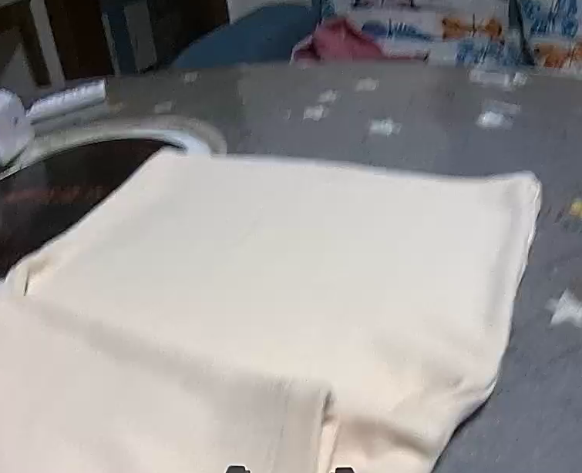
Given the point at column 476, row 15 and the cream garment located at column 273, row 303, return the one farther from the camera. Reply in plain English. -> The point at column 476, row 15 is further.
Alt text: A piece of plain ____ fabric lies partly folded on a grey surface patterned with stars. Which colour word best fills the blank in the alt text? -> Cream
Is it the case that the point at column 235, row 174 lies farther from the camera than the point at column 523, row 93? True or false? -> false
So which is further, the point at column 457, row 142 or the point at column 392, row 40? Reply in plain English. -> Farther: the point at column 392, row 40
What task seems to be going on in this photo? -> A piece of cloth or clothing seems to be being folded.
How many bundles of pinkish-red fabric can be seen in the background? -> Just one
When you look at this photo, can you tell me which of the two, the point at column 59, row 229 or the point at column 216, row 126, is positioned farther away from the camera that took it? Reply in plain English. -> The more distant is the point at column 216, row 126.
